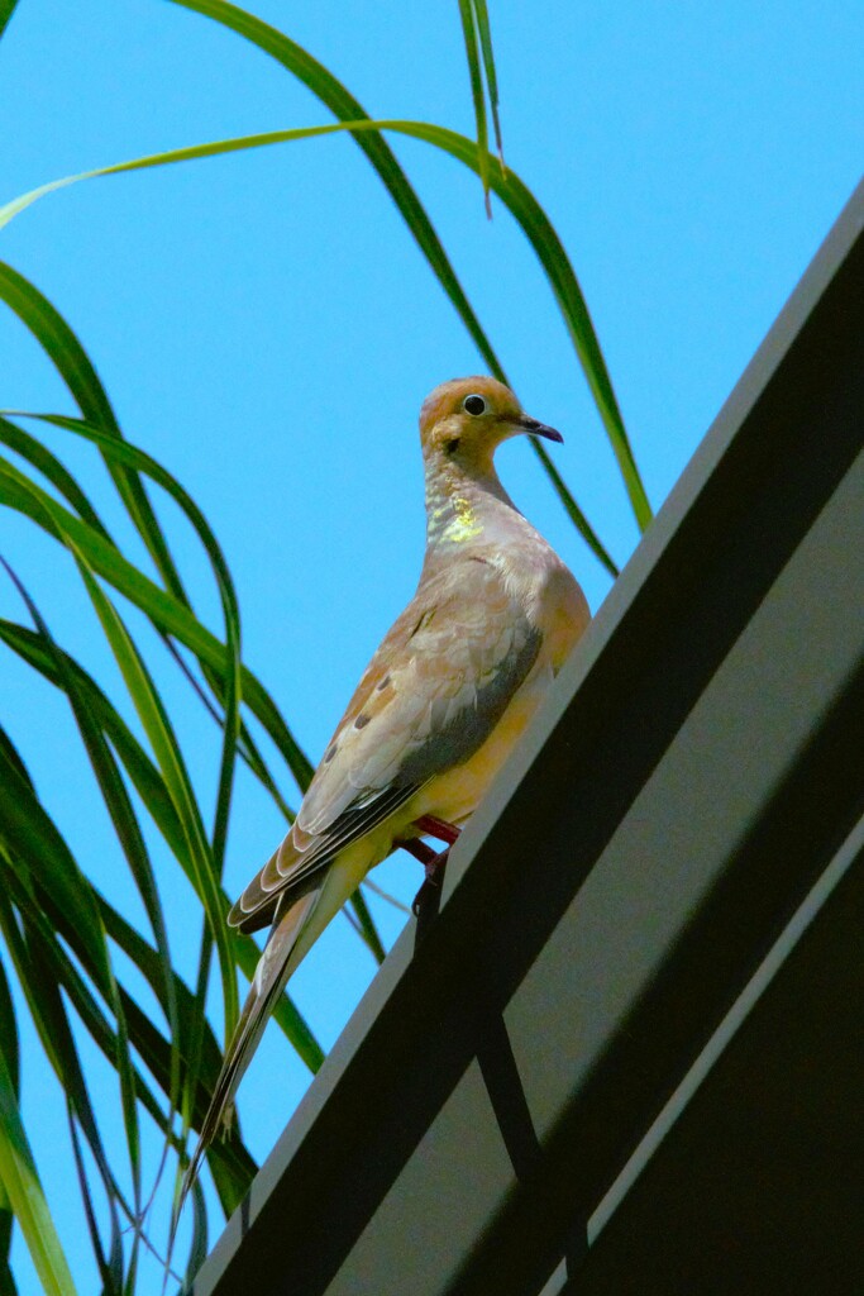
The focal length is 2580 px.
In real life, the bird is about 27.0 centimeters long.
